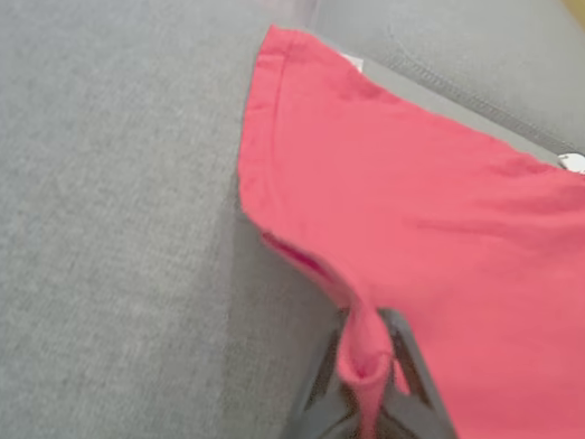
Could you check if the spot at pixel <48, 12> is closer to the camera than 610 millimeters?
yes

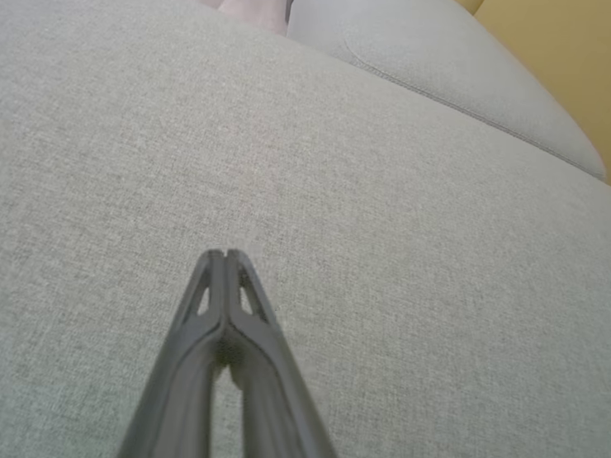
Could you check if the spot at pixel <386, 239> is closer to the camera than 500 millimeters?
yes

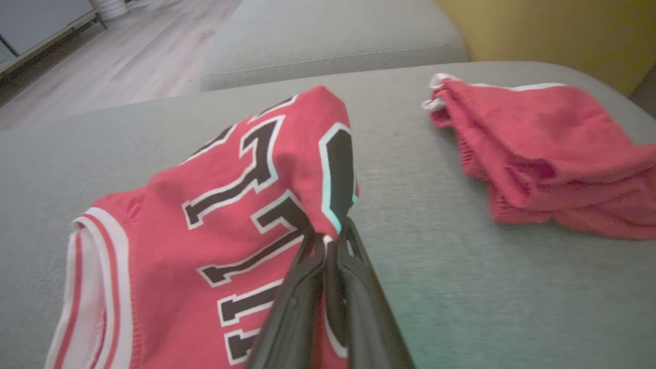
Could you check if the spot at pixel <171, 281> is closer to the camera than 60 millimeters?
no

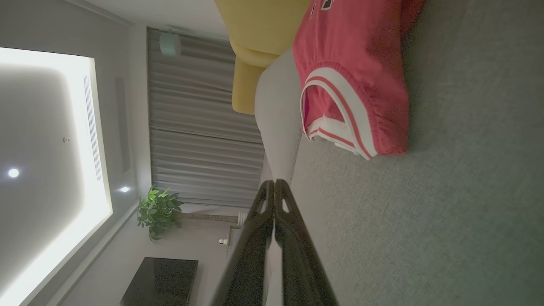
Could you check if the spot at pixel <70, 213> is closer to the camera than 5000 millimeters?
yes

